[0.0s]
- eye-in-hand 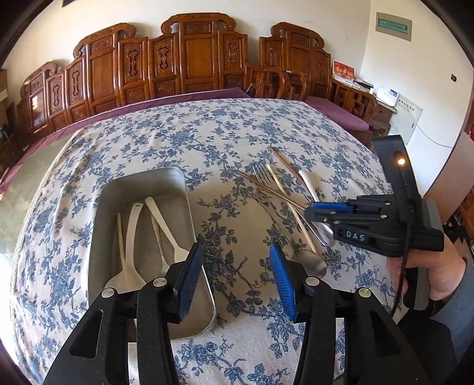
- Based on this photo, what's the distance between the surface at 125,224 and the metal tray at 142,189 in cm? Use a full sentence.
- The segment joining the surface at 125,224 and the metal tray at 142,189 has a length of 6 centimetres.
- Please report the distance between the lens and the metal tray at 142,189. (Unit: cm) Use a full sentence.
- From the lens, the metal tray at 142,189 is about 24 centimetres away.
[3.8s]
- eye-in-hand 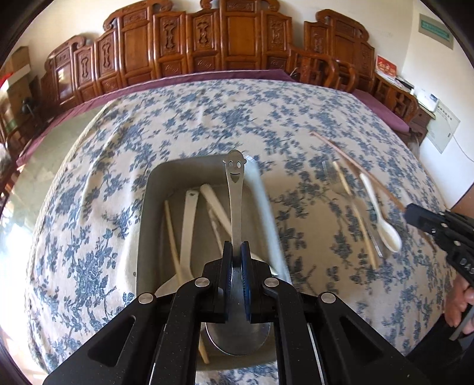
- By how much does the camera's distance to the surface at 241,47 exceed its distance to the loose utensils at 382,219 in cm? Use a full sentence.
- With the loose utensils at 382,219 set to zero depth, the surface at 241,47 sits at 66 centimetres.
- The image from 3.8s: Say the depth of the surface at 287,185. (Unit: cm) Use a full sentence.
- The distance from the camera to the surface at 287,185 is 25 centimetres.
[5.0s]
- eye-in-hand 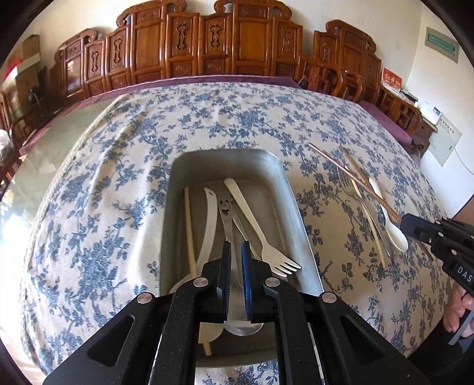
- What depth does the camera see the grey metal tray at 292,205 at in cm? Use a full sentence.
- The grey metal tray at 292,205 sits 17 centimetres from the camera.
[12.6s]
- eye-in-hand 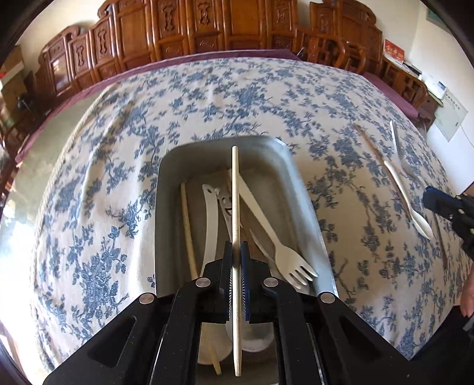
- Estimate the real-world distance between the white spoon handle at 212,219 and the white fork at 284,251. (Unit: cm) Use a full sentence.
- As the crow flies, the white spoon handle at 212,219 to the white fork at 284,251 is 8 centimetres.
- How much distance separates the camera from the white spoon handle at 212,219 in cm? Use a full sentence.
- Measured from the camera, the white spoon handle at 212,219 is 18 centimetres away.
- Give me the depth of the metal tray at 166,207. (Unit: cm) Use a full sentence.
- The metal tray at 166,207 is at a depth of 15 centimetres.
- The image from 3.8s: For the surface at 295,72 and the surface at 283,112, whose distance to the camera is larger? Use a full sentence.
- For the surface at 295,72 versus the surface at 283,112, the deeper object is the surface at 295,72.
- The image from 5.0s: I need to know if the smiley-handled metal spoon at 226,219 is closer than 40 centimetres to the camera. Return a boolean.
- True
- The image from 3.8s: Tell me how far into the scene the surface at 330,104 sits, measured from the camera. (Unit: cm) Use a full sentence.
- From the lens, the surface at 330,104 is about 45 centimetres away.
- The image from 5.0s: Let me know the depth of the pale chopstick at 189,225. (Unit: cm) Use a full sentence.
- The pale chopstick at 189,225 appears at a camera distance of 19 centimetres.
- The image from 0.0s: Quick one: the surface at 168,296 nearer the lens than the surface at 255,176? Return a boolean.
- True
